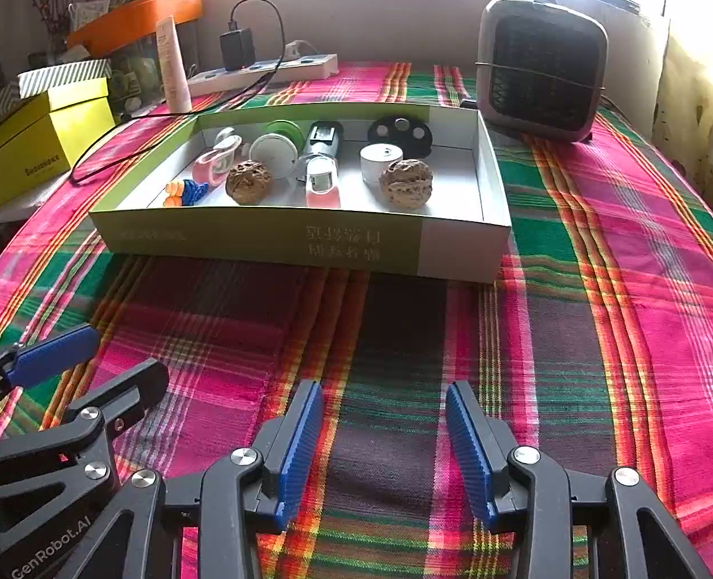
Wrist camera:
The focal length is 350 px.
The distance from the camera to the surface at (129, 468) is eleven centimetres.
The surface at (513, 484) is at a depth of seven centimetres.
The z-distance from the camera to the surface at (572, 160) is twenty-five centimetres.
